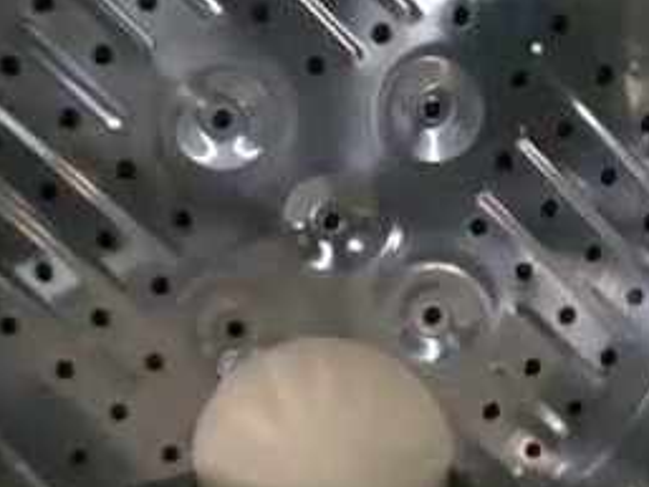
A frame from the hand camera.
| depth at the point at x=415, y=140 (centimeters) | 29.2 |
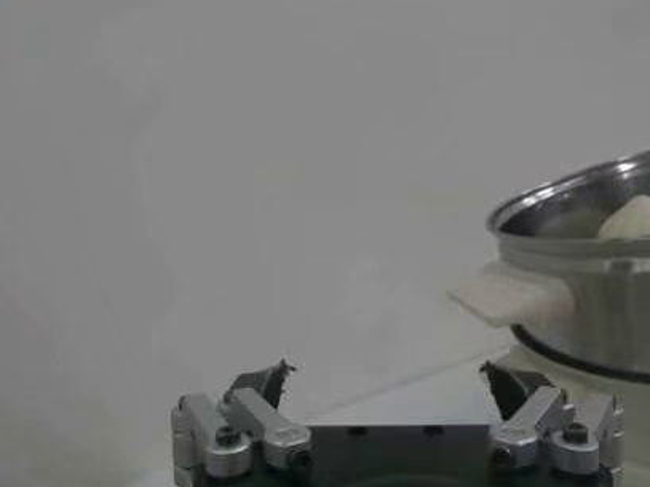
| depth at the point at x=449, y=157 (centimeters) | 62.7 |
